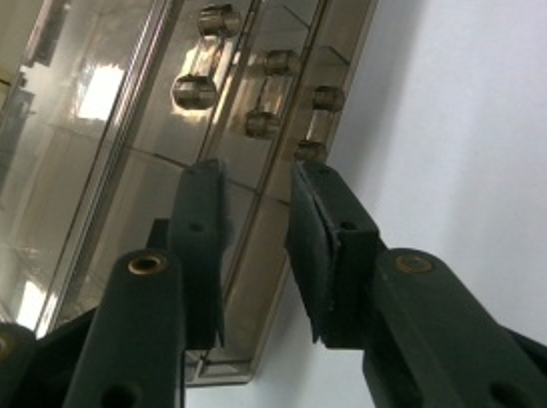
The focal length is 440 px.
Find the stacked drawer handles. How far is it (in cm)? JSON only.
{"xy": [195, 91], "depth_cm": 14.4}
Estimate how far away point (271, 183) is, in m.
0.18
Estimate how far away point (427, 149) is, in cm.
17.1
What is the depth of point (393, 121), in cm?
18.4
